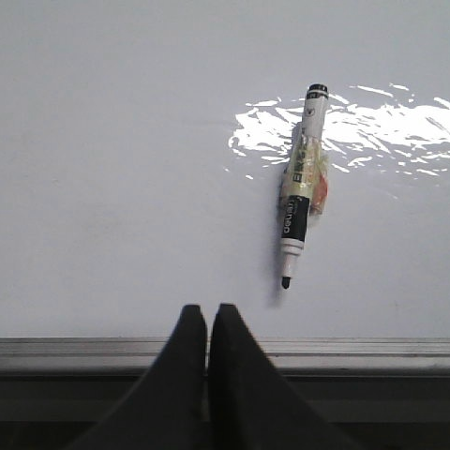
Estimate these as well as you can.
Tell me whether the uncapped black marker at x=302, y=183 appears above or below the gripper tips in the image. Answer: above
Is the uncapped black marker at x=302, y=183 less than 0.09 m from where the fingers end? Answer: no
